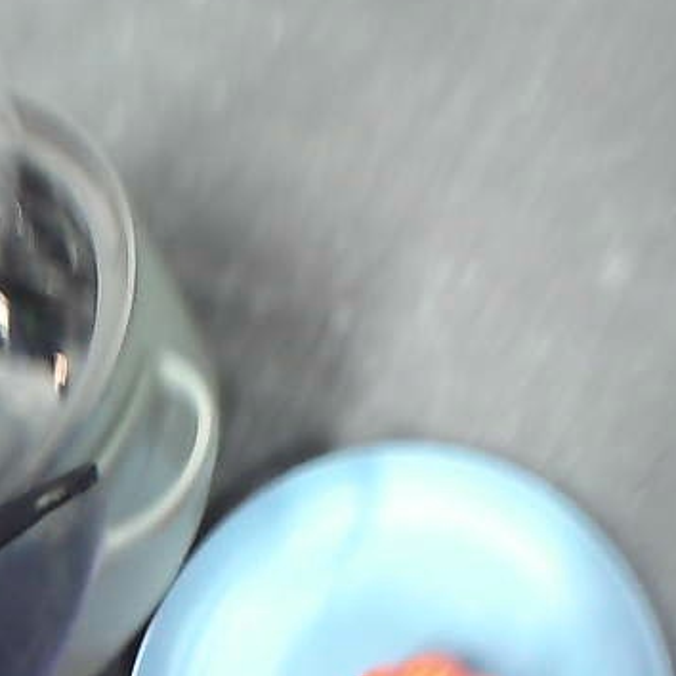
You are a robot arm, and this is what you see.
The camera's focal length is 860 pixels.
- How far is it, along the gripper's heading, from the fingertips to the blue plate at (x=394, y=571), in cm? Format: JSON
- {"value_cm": 18.5}
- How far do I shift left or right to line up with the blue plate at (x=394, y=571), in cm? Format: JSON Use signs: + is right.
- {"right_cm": -0.6}
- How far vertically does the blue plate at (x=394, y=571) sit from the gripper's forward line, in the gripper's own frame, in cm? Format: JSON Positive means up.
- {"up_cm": -15.8}
